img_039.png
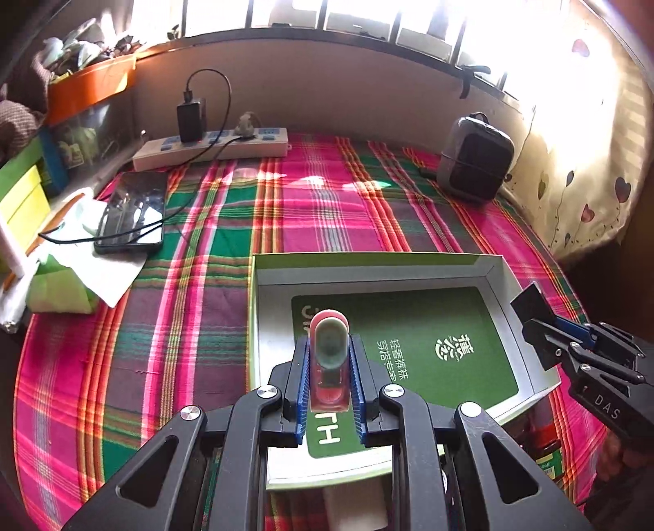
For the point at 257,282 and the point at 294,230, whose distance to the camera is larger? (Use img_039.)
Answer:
the point at 294,230
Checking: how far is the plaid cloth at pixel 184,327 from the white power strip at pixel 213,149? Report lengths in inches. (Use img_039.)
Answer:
10.8 inches
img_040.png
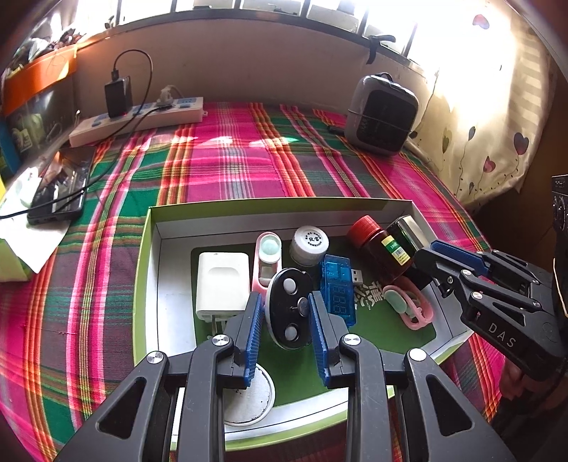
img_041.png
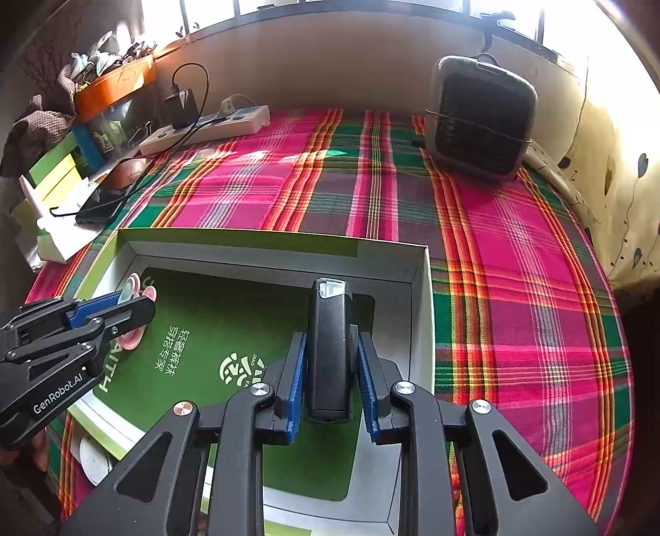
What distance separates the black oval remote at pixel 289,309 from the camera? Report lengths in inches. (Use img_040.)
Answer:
4.4 inches
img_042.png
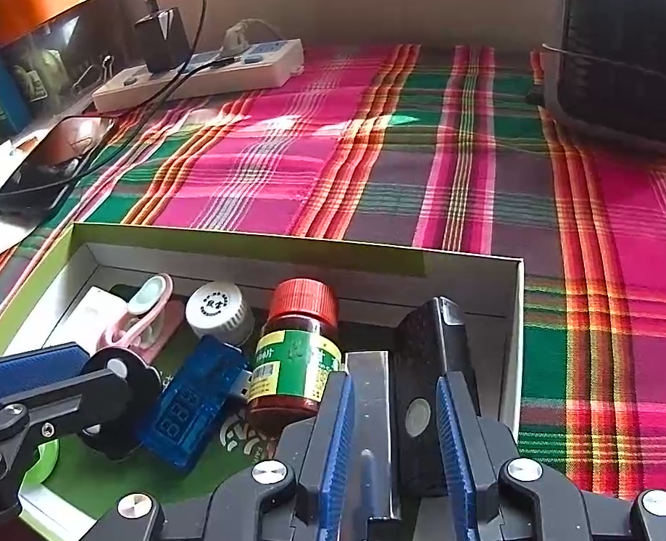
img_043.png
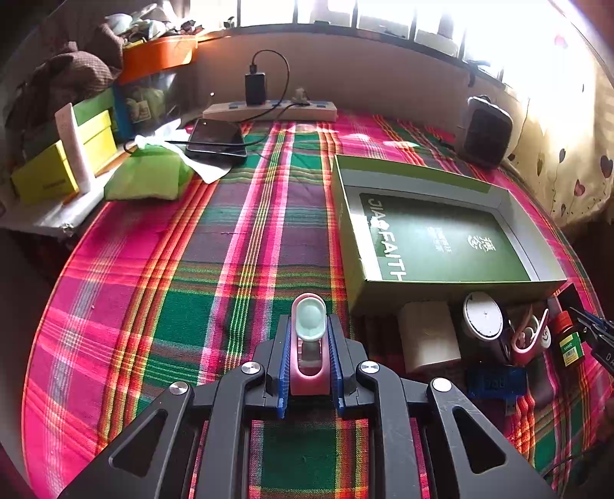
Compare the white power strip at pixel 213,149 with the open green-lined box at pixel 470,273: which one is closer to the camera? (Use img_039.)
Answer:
the open green-lined box
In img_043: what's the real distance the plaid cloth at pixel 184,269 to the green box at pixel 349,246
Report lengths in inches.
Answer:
4.7 inches
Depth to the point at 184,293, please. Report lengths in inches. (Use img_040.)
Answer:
5.3 inches
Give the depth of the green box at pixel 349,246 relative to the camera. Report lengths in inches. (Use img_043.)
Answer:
5.7 inches
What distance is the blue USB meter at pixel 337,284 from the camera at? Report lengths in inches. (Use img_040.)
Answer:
5.7 inches
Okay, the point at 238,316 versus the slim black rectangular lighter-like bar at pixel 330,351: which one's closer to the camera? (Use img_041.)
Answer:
the slim black rectangular lighter-like bar at pixel 330,351
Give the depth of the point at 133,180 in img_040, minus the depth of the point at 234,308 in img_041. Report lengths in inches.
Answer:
1.4 inches
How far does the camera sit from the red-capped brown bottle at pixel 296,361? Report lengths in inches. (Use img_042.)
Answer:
5.8 inches
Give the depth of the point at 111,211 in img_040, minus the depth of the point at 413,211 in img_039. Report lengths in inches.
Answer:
-5.6 inches
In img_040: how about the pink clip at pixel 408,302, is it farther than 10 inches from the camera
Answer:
no
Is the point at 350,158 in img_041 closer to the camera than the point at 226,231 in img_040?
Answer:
no
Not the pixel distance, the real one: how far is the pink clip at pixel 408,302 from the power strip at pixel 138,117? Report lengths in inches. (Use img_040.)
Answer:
16.4 inches
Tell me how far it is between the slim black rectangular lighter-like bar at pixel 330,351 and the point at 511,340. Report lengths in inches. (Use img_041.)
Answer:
4.8 inches
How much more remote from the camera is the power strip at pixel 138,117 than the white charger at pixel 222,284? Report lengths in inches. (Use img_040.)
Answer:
4.9 inches
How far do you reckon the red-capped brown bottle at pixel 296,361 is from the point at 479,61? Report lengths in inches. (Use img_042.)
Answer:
14.3 inches
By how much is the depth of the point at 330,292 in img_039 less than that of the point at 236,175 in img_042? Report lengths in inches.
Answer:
3.7 inches
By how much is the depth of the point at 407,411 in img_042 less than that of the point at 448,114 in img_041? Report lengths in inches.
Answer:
2.3 inches
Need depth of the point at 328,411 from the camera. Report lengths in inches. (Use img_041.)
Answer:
3.6 inches
